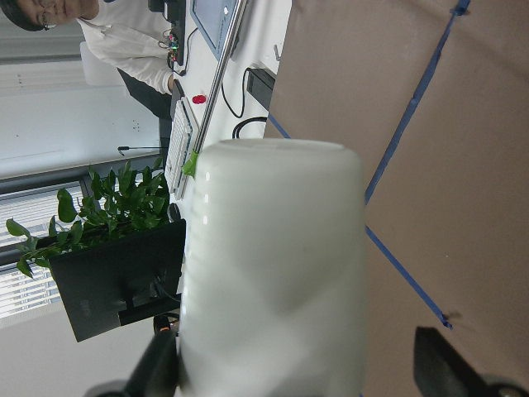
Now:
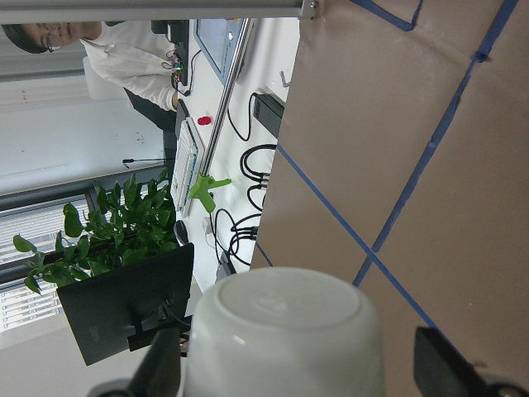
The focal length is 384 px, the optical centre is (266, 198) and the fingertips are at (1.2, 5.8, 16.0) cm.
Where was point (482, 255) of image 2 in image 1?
[458, 208]
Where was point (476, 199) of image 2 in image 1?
[454, 153]
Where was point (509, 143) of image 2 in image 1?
[484, 94]
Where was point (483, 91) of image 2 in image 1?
[462, 44]
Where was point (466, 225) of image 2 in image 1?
[444, 180]
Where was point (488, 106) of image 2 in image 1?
[466, 58]
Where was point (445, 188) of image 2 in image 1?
[425, 144]
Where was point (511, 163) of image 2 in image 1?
[486, 113]
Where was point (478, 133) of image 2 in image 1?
[456, 86]
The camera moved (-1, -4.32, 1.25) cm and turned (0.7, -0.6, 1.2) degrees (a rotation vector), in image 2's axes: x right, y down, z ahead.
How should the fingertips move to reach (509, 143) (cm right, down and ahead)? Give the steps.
In image 1: (484, 94)
Lens distortion: small
Without the rotation = (484, 94) rotated by (-0.7, 0.6, -1.2) degrees = (486, 94)
Parallax in y = 94 - 143 = -49 px
Pixels from centre = 94 - 198 = -104 px
Depth = (focal length × move down - pixels from centre × move ahead) / parallax = (384 × (-4.32) - (-104) × 1.25) / (-49) = (-1658.88 - (-130)) / (-49) = -1528.88 / (-49) = 31.2 cm
Right of the camera = (x - centre x) × depth / focal length = (509 - 266) × 31.2 / 384 = 19.7 cm
Down from the camera = (y - centre y) × depth / focal length = (143 - 198) × 31.2 / 384 = -4.5 cm
Offset = (right, down, depth) - fingertips = (19.7, -4.5, 31.2) - (1.2, 5.8, 16.0) = (18.5, -10.3, 15.2) cm
If I closed now, would that point be between the fingertips? no
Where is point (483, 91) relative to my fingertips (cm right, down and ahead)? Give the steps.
In image 1: (462, 44)
Lens distortion: small
Without the rotation = (462, 44) rotated by (-0.7, 0.6, -1.2) degrees = (463, 45)
Parallax in y = 45 - 91 = -46 px
Pixels from centre = 45 - 198 = -153 px
Depth = (focal length × move down - pixels from centre × move ahead) / parallax = (384 × (-4.32) - (-153) × 1.25) / (-46) = (-1658.88 - (-191.25)) / (-46) = -1467.63 / (-46) = 31.9 cm
Right of the camera = (x - centre x) × depth / focal length = (483 - 266) × 31.9 / 384 = 18.0 cm
Down from the camera = (y - centre y) × depth / focal length = (91 - 198) × 31.9 / 384 = -8.9 cm
Offset = (right, down, depth) - fingertips = (18.0, -8.9, 31.9) - (1.2, 5.8, 16.0) = (16.8, -14.7, 15.9) cm
If I closed now, would that point be between the fingertips? no
